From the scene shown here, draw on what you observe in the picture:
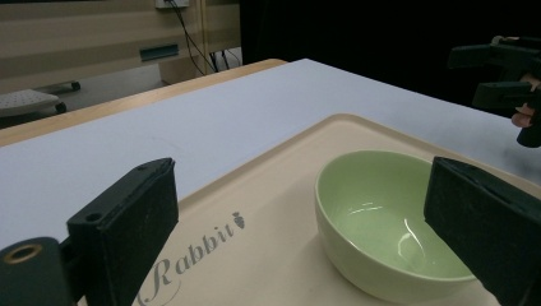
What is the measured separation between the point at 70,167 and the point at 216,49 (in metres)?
1.53

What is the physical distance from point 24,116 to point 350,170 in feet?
5.90

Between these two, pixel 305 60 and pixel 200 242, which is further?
pixel 305 60

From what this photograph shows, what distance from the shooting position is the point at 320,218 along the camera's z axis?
18.4cm

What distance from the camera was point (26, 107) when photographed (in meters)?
1.36

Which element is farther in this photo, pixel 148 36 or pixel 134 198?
pixel 148 36

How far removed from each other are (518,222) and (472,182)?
1.5cm

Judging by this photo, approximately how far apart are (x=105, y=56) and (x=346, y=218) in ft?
4.44

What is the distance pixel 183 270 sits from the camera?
203 mm

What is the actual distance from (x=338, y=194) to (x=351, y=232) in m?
0.03

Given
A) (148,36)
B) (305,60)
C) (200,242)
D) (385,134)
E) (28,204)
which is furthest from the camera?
(148,36)

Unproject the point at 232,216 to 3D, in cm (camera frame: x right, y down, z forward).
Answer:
(-3.3, 5.8, 24.9)

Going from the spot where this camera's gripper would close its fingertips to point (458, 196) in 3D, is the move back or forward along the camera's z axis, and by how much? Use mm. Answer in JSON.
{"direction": "back", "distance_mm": 33}

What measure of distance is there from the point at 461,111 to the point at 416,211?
0.34 meters

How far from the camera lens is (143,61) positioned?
135.4cm

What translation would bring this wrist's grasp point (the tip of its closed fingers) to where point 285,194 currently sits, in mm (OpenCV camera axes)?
(5, 35, 164)

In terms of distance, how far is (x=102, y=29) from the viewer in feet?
3.83

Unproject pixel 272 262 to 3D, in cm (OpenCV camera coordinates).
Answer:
(0.2, 8.5, 21.4)

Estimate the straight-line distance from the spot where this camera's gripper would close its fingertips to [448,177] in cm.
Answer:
5.3

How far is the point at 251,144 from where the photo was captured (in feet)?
1.15

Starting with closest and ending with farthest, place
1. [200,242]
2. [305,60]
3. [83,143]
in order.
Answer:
[200,242] → [83,143] → [305,60]

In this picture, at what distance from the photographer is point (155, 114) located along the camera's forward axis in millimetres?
401

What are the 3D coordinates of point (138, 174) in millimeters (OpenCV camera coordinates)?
(-37, 6, 79)

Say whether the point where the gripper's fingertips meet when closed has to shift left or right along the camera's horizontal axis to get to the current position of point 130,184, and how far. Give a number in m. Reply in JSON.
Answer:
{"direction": "left", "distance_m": 0.047}

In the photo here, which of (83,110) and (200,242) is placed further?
(83,110)

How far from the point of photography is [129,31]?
49.01 inches

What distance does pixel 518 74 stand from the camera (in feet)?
0.97
